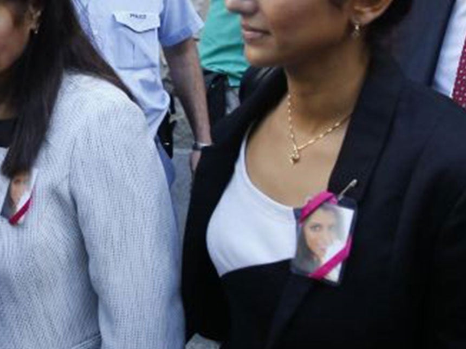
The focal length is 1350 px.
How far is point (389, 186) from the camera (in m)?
1.447
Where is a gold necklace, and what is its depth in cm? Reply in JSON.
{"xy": [312, 140], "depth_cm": 154.9}
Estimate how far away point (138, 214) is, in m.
1.641
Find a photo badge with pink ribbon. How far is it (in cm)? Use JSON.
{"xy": [324, 237], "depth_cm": 145.4}
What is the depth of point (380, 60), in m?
1.526
